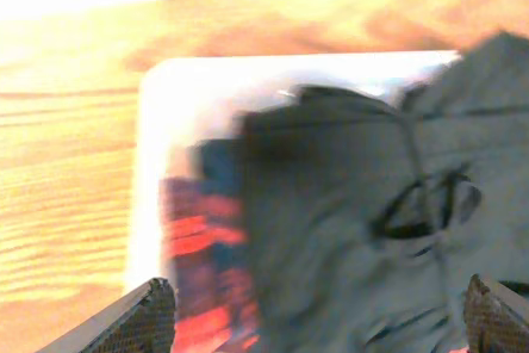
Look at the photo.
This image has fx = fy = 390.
The gap between the jaw tips and the garment seen at <465, 218> is about 18.9 centimeters.
The red cloth seen at <195, 241> lies roughly 20.5 centimeters from the fingertips.
